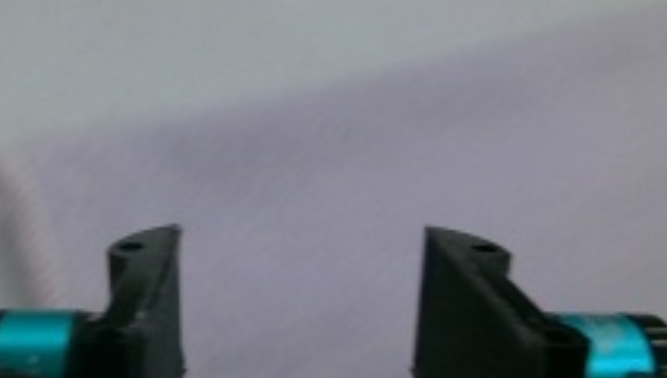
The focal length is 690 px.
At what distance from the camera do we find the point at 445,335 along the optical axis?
0.10m

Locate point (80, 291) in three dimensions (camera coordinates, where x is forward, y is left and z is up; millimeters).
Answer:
(155, 60, -24)

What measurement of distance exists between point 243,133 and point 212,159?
0.054 feet

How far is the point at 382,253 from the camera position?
0.19 m

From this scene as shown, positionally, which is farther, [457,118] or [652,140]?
[652,140]

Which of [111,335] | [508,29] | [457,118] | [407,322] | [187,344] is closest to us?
[111,335]

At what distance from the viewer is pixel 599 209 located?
0.772 ft

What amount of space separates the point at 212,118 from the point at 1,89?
64mm

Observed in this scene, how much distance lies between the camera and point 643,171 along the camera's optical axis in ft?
0.85

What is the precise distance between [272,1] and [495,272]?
0.20m

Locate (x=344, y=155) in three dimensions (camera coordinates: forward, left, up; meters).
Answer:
(0.218, -0.003, 0.010)

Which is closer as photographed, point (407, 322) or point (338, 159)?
point (407, 322)

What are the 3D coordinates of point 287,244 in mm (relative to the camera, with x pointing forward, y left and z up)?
(185, 13, -15)

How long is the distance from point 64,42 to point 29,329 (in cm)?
16.7

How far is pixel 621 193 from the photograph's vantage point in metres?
0.24

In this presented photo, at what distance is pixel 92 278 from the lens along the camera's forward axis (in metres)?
0.16

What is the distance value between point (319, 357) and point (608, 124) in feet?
0.55

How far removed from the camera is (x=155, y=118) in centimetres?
20.6

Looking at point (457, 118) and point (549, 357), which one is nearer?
point (549, 357)

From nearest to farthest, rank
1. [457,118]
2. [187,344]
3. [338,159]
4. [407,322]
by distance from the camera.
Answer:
[187,344] → [407,322] → [338,159] → [457,118]

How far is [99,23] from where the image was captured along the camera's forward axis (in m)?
0.23

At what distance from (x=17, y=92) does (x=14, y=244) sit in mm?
59

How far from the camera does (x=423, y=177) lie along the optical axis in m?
0.22
